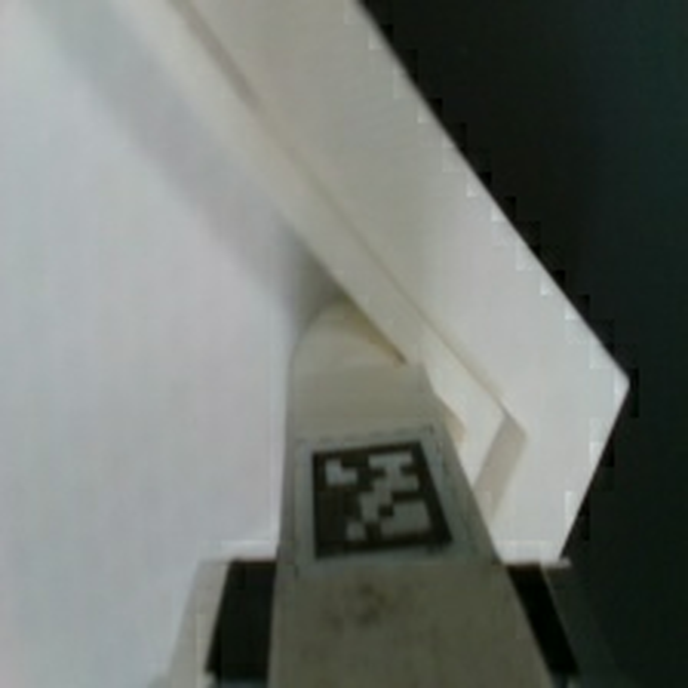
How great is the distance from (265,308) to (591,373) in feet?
0.283

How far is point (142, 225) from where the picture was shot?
0.127 meters

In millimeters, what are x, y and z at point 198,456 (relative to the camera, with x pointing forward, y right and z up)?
(140, -44, -19)

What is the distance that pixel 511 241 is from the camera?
0.114 meters

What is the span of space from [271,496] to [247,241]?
4.4 centimetres

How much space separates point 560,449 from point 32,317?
139 millimetres

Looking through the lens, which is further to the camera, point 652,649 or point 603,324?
point 652,649

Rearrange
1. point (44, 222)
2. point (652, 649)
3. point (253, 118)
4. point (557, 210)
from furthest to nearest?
point (652, 649) > point (557, 210) > point (44, 222) > point (253, 118)

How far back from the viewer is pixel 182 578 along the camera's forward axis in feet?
0.479

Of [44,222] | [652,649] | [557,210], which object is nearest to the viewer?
[44,222]

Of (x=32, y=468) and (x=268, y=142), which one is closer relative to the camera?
(x=268, y=142)

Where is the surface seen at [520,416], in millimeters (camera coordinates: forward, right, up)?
(123, 43, -11)

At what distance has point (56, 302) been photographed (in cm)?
12.8

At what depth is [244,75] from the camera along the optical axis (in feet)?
0.326

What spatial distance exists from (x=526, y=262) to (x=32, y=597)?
14.5 cm

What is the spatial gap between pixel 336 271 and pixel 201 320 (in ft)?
0.149

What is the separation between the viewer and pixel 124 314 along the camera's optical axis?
0.428 feet

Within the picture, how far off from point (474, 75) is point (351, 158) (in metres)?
0.049

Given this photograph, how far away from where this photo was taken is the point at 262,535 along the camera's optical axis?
0.147m

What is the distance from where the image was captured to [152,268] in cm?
13.0

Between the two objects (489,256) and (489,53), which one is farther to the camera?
(489,53)

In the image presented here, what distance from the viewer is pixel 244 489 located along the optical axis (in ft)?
0.472

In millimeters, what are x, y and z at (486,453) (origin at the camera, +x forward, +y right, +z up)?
(124, 35, -16)
